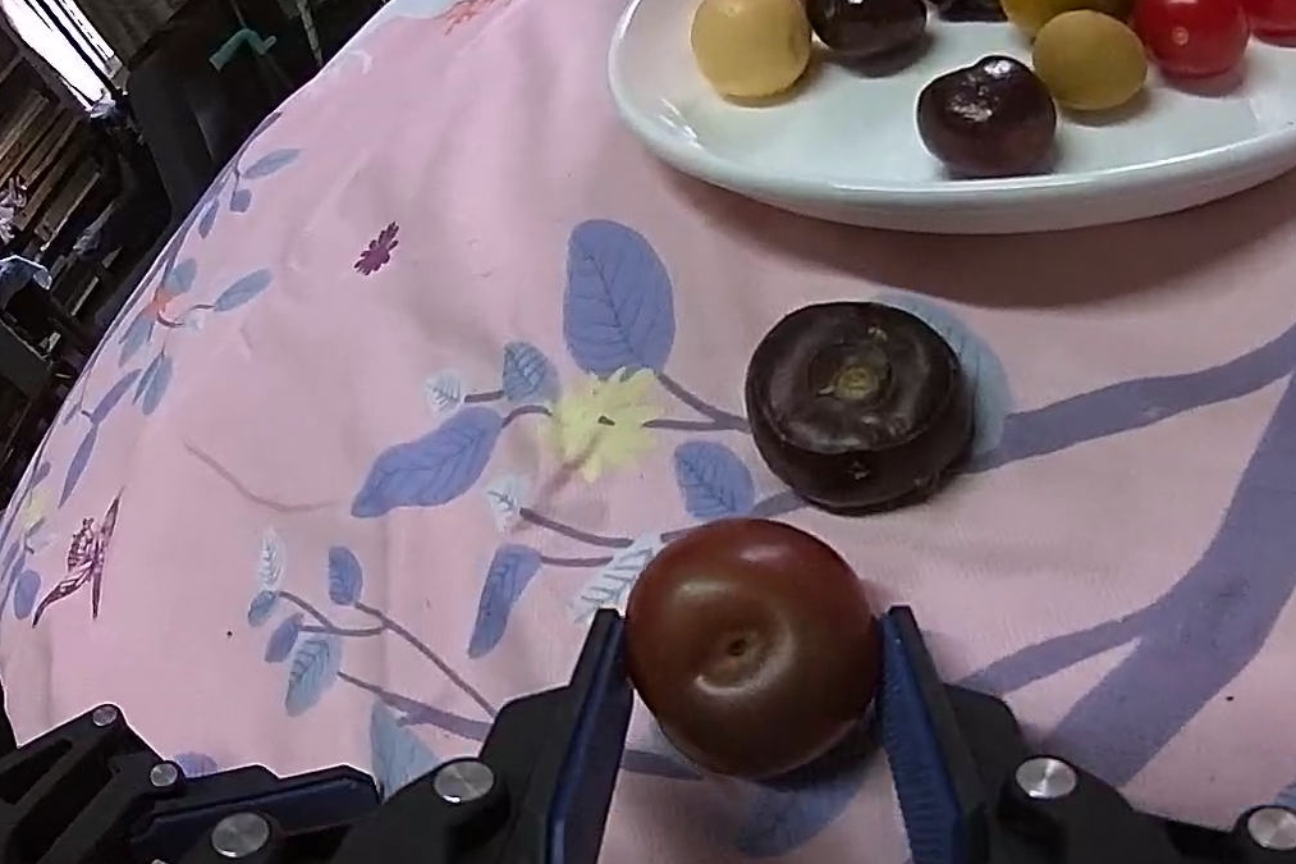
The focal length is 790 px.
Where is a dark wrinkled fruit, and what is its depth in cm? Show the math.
Pixel: (857, 397)
Endpoints: (746, 407), (972, 407)
Size in the image = 972 − 746 = 226 px
Physical size ≈ 4.2 cm
Depth = focal length × physical size ÷ size in the image = 790 × 4.2 ÷ 226 = 14.7 cm
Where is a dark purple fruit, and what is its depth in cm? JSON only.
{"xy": [865, 16], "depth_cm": 20.3}
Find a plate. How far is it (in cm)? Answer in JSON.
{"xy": [836, 149], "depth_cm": 20.4}
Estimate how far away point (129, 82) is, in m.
1.51
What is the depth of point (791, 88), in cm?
22.9
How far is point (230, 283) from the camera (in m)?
0.34
